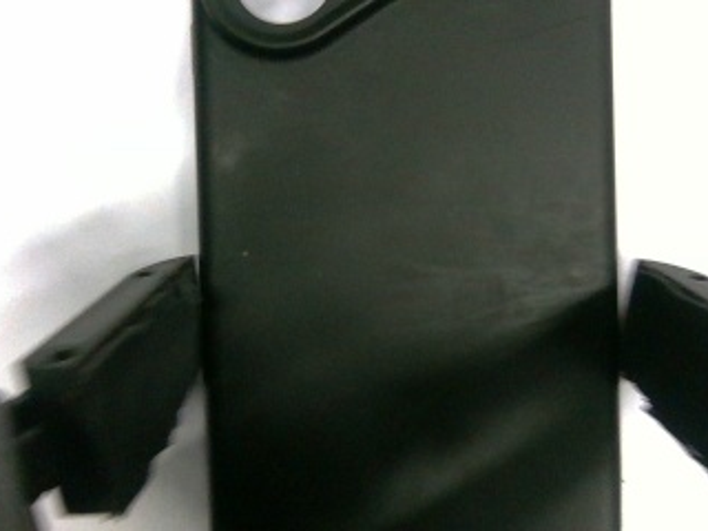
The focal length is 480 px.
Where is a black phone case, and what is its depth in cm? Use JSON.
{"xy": [403, 118], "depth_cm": 8.0}
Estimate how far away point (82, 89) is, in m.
0.094
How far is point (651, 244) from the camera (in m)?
0.094
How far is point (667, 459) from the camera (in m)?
0.089
